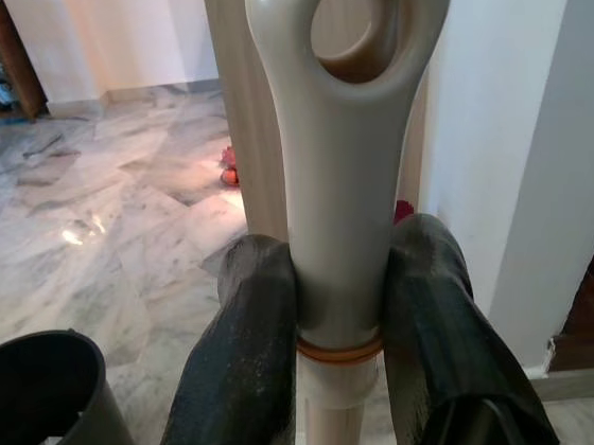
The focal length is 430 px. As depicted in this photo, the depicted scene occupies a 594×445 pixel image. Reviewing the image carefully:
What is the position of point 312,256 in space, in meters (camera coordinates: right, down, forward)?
(0.003, 0.007, 0.084)

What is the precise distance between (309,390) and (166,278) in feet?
4.144

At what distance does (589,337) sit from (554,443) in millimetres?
880

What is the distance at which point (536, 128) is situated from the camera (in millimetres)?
526

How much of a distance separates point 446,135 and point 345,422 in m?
0.837

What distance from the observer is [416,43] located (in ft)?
0.219

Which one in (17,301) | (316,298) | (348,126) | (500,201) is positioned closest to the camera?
(348,126)

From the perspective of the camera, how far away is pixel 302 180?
0.252 feet

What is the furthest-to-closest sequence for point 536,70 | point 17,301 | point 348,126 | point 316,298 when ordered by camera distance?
1. point 17,301
2. point 536,70
3. point 316,298
4. point 348,126

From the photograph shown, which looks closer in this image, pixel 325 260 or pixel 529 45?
pixel 325 260

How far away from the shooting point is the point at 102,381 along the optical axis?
2.298 ft

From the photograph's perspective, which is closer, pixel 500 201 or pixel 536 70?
pixel 536 70

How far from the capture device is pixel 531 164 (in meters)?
0.551

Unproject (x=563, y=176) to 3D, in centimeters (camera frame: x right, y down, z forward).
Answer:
(34.7, -6.0, 55.4)

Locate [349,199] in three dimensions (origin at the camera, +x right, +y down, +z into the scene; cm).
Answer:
(0.9, -0.4, 7.4)

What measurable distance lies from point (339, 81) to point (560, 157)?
578mm

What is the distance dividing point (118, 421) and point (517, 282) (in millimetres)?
726

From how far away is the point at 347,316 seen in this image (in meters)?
0.088

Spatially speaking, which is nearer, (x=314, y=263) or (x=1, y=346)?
(x=314, y=263)

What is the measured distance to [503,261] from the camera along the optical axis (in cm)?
66.2

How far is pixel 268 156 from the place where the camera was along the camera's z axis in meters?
1.026

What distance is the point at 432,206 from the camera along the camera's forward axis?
3.220 feet

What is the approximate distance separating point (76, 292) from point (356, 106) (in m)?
1.406
